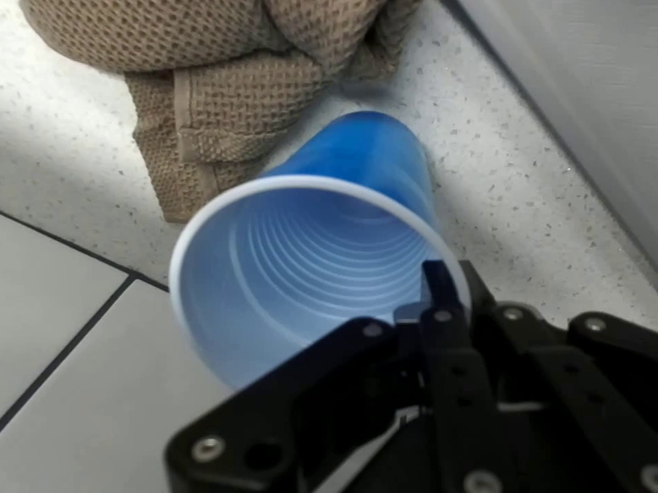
The straight-line distance between the surface at [116, 74] and the blue cup at pixel [319, 267] is 0.149 m.
The scene depth at the surface at [572, 207] is 0.249 m.
The surface at [116, 74] is at a depth of 0.260 m.
The distance between the lens and the surface at [639, 111] is 0.215 m.
